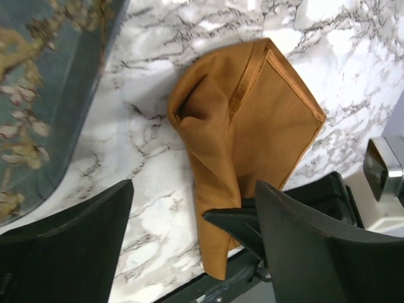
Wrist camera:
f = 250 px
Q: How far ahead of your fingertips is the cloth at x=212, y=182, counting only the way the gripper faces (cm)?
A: Roughly 3.8 cm ahead of the tips.
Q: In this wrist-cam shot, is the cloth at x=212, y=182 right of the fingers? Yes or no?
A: Yes
